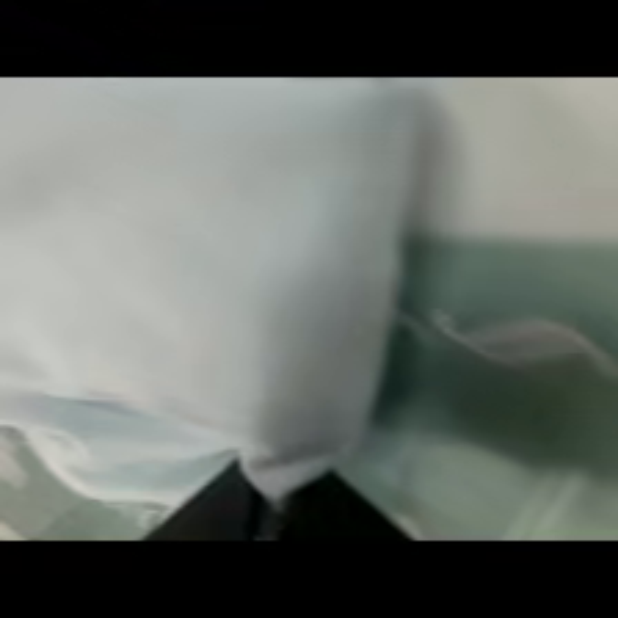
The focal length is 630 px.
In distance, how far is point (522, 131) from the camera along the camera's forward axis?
107mm

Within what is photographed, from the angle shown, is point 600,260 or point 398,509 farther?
point 398,509

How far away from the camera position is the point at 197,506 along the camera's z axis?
0.148 m

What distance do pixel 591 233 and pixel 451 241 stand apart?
2.6 cm

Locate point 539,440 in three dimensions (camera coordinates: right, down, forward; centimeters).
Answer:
(5.8, 2.1, 13.6)

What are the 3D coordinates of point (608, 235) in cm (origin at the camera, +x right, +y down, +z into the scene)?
(5.7, -1.8, 10.6)

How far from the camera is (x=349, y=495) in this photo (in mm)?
154

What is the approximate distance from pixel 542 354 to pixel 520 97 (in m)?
0.049

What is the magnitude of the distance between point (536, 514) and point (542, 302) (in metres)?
0.055

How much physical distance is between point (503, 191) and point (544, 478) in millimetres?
66

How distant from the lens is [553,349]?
12.3 centimetres

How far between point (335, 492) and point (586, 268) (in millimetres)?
76

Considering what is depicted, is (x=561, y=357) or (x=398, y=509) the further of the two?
(x=398, y=509)

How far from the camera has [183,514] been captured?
0.468 ft

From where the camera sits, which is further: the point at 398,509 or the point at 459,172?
the point at 398,509

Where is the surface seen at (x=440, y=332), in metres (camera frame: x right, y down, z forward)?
(0.037, -0.002, 0.138)

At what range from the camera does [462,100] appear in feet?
0.362

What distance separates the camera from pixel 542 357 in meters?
0.126

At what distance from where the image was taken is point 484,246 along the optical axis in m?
0.121

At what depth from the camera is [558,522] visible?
0.471ft
